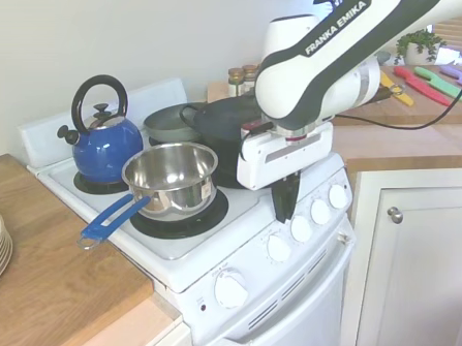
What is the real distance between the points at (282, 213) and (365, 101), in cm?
25.5
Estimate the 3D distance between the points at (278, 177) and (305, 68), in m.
0.244
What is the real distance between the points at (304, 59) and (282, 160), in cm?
23.2
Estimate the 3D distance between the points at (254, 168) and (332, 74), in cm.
21.9
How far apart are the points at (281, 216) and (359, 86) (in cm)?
29.2
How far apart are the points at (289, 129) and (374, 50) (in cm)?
14.4
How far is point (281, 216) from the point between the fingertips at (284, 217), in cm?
1.3
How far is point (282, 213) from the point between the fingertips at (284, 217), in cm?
2.0
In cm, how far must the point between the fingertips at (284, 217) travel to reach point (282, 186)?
7.7
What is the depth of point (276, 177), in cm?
64.5
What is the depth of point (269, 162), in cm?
62.7
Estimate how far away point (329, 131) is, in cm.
69.6
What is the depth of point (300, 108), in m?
0.474
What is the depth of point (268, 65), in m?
0.499
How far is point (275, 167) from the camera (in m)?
0.638
